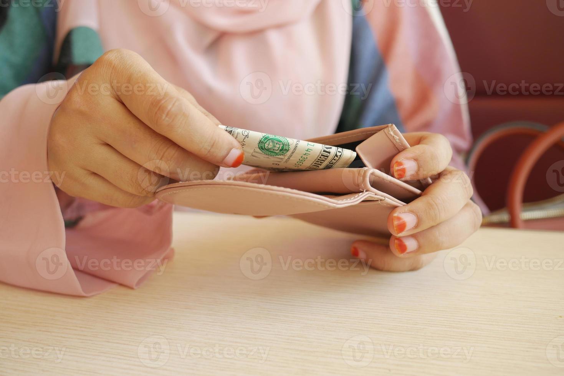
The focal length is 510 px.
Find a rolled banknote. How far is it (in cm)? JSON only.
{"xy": [288, 152], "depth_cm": 24.7}
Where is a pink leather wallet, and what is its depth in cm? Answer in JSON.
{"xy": [315, 189], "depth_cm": 26.5}
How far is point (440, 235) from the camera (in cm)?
29.1
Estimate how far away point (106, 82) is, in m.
0.258
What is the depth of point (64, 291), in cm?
27.8
